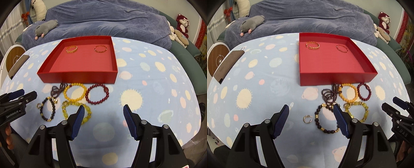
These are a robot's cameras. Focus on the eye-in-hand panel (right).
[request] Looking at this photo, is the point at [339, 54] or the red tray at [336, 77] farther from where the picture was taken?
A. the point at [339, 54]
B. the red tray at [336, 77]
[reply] A
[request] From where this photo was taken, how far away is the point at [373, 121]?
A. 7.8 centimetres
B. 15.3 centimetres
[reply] B
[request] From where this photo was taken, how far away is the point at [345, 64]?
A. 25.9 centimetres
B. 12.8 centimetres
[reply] A
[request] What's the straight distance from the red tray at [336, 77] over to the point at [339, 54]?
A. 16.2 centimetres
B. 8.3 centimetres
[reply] A
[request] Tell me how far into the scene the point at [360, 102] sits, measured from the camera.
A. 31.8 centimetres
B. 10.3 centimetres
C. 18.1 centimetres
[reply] C
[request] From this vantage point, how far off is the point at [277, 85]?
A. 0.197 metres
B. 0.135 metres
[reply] A
